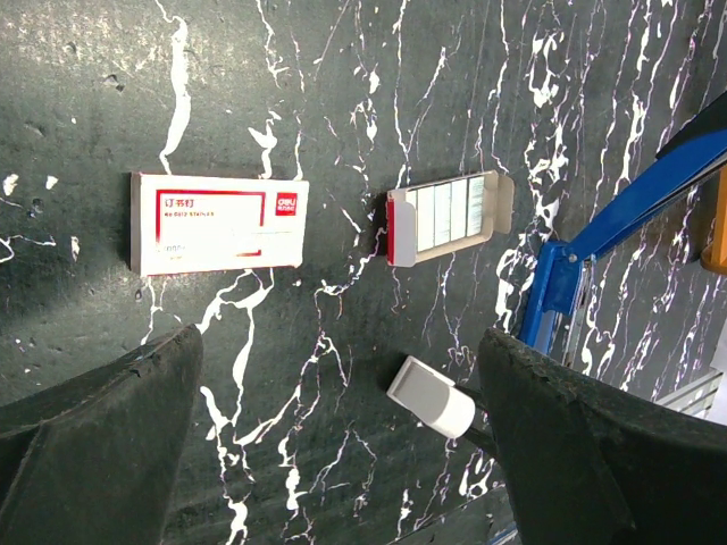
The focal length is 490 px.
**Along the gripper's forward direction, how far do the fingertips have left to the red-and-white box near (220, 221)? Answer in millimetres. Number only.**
56

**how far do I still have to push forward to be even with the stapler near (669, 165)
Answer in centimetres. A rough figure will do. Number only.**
15

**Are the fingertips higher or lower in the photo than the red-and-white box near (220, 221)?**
lower

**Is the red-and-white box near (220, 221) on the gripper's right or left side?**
left

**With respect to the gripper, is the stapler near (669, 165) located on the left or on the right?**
right

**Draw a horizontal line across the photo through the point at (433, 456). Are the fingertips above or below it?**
above

